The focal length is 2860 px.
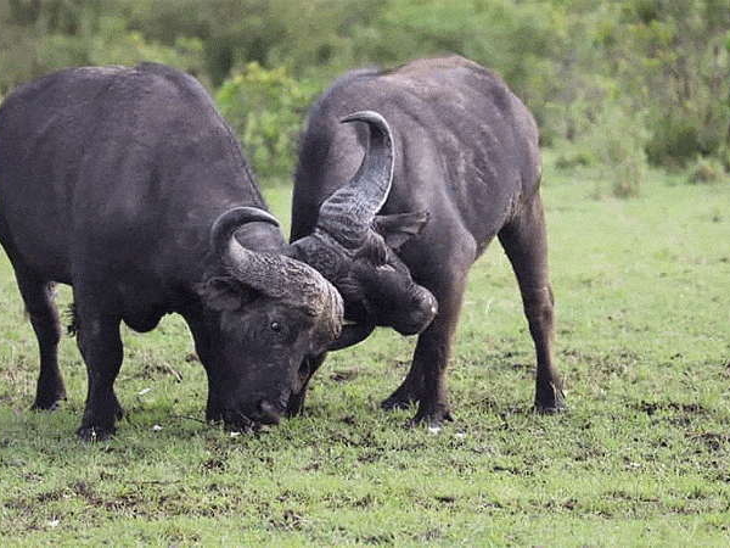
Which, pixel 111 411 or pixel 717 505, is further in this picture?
pixel 111 411

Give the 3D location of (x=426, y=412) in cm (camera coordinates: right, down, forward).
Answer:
(33, 74, 1541)

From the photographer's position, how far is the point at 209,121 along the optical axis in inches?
605

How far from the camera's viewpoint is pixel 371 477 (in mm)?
13266

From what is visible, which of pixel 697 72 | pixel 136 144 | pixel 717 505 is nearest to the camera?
pixel 717 505

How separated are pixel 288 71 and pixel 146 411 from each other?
155 ft

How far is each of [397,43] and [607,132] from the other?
33.5m

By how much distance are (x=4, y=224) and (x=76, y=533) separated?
5020 mm

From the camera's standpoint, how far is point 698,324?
20.7 m

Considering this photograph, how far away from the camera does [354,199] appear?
13812mm

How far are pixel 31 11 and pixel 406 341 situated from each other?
42.9 m

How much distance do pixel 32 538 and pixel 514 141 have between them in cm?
603

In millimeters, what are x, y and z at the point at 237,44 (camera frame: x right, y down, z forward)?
(-2983, -5380, 67186)

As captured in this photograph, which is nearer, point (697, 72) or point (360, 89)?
point (360, 89)

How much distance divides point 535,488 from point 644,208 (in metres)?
19.8

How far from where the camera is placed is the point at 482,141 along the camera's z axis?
16.3 meters

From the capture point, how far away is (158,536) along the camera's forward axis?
1148cm

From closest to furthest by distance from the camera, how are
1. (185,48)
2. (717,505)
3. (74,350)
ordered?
(717,505) < (74,350) < (185,48)

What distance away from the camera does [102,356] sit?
1493 centimetres

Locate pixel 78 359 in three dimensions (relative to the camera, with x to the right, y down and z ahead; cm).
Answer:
(-192, 58, 1920)

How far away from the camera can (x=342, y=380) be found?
1802cm

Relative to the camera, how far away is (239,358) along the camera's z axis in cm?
1403

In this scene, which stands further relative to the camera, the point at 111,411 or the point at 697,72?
the point at 697,72
